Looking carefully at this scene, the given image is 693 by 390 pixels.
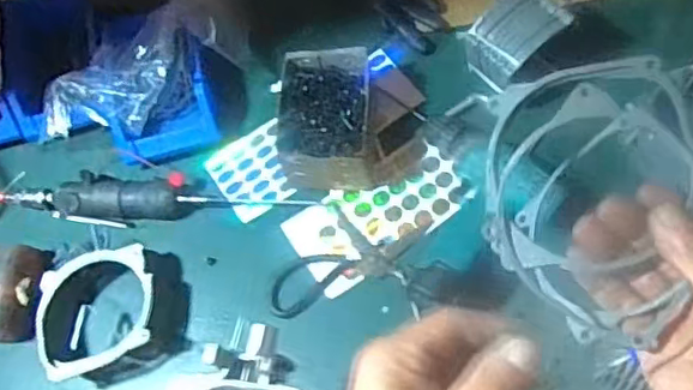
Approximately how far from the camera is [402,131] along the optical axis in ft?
2.795

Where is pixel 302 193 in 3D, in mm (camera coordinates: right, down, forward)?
(-50, -6, 854)

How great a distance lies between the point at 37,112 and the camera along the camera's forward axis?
86.6 centimetres

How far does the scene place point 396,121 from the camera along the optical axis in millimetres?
857

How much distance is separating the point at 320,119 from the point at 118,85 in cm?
24.2

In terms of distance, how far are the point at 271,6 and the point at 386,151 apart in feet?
0.935

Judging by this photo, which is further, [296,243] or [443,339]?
[296,243]

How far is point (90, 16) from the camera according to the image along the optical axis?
0.894 m

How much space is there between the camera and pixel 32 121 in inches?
34.54

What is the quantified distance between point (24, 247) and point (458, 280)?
47.5cm

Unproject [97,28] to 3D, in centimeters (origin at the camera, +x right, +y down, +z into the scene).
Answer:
(-31.1, -21.3, 88.5)

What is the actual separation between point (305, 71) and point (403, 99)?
0.132 m

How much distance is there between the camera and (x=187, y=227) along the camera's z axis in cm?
83.7

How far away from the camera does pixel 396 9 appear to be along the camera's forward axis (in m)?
0.911

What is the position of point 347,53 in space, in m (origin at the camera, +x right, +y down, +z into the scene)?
(0.001, -0.170, 0.823)

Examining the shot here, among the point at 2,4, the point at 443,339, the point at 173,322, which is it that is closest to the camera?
the point at 443,339

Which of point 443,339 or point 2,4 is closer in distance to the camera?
point 443,339

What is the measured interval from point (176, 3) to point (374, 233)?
14.15 inches

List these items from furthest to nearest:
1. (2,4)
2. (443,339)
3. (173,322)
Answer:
(2,4)
(173,322)
(443,339)

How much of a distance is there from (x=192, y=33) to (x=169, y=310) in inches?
12.47

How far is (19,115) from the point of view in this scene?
873 millimetres

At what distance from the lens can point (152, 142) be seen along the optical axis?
2.789ft

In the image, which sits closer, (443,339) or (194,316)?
(443,339)
